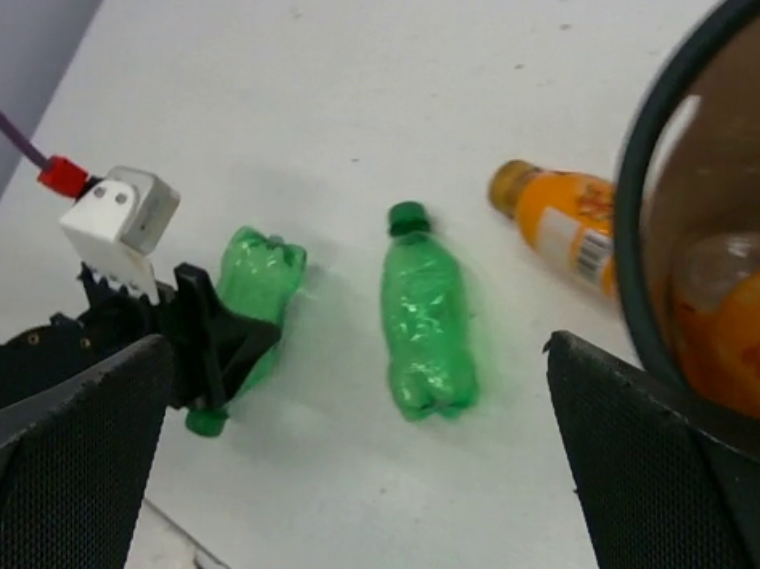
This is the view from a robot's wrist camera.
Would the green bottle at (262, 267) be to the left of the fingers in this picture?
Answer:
yes
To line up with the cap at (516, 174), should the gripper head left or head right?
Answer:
right
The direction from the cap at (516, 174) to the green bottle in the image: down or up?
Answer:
down
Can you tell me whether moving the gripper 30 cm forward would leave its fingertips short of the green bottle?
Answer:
no
